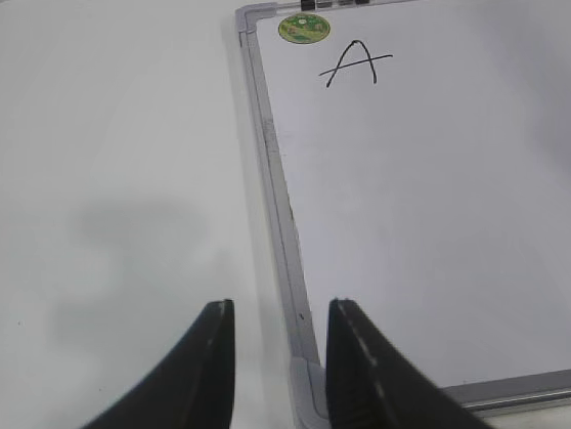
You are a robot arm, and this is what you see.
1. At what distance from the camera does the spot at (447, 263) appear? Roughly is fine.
Around 365 mm.
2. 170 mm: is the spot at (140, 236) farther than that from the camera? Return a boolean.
True
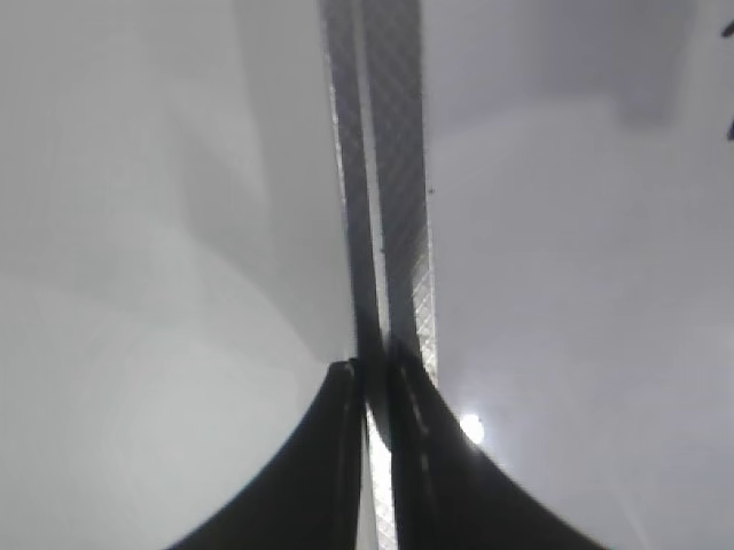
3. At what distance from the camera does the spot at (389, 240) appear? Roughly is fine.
Around 110 mm.
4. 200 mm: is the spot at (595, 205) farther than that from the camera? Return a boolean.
False
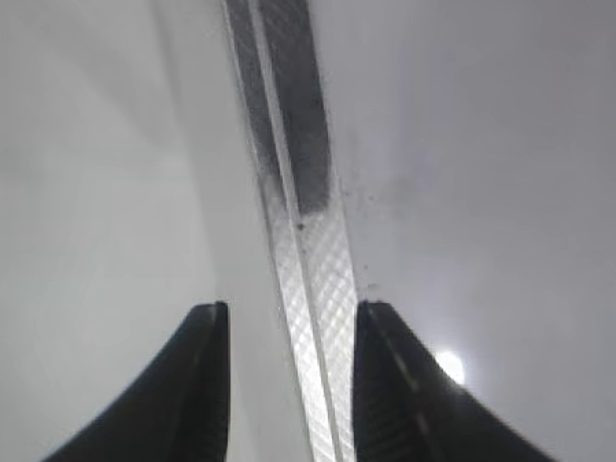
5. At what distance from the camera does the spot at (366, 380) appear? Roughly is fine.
Around 106 mm.
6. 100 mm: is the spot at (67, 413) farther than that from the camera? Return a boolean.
True
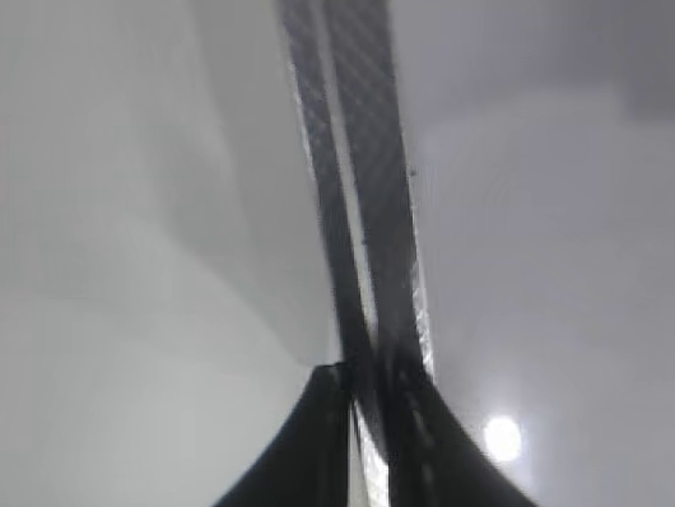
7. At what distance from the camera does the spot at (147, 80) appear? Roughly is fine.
Around 117 mm.
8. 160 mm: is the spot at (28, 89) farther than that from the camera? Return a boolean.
False
